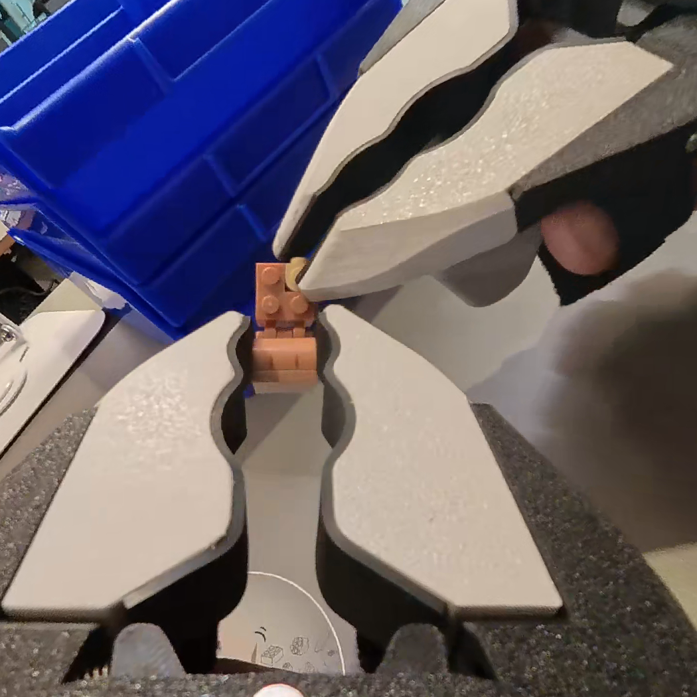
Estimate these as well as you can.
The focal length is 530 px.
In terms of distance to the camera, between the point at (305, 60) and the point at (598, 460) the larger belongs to the point at (305, 60).
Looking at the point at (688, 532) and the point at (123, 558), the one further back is the point at (688, 532).
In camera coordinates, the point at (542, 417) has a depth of 9 in.
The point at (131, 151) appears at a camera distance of 8 in.
